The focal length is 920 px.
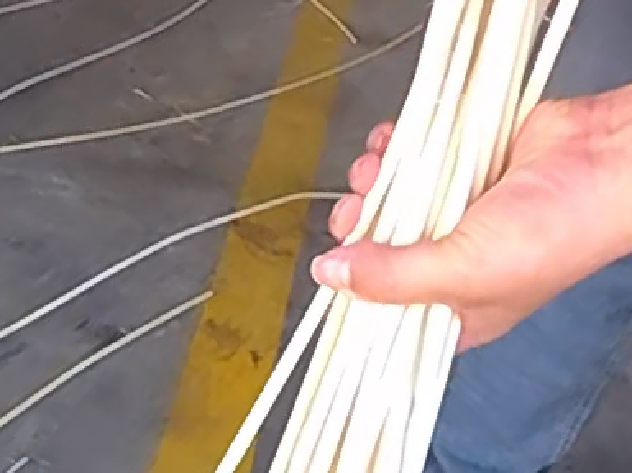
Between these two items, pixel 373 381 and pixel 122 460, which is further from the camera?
pixel 122 460

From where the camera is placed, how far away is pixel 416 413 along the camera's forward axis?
14.87 inches

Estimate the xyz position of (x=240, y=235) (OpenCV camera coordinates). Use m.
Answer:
(-0.102, -0.001, 1.233)

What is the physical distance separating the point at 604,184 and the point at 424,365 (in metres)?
0.10

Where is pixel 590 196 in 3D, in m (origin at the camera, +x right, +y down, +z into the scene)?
(0.098, -0.014, 0.339)

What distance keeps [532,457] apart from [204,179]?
30.07 inches

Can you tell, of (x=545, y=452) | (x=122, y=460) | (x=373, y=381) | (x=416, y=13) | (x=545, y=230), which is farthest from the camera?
(x=416, y=13)

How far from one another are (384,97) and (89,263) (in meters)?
0.68

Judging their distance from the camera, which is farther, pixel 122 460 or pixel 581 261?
pixel 122 460

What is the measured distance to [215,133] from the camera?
150.5cm

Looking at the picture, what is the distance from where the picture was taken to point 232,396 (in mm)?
1010

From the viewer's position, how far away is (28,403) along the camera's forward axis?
957 mm

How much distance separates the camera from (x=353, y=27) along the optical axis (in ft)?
6.25

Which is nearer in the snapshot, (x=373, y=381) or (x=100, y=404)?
(x=373, y=381)

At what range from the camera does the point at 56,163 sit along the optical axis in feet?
4.47

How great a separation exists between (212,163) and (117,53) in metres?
0.39

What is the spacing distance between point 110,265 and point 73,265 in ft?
0.16

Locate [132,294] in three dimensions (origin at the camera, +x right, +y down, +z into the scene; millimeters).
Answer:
(-228, 72, 1122)

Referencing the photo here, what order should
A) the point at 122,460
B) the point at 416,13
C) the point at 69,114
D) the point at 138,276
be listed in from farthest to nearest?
1. the point at 416,13
2. the point at 69,114
3. the point at 138,276
4. the point at 122,460

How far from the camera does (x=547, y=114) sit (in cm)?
36.4

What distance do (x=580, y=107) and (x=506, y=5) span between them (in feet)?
0.17

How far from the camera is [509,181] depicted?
35.0 cm

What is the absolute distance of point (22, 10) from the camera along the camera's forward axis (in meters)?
1.77
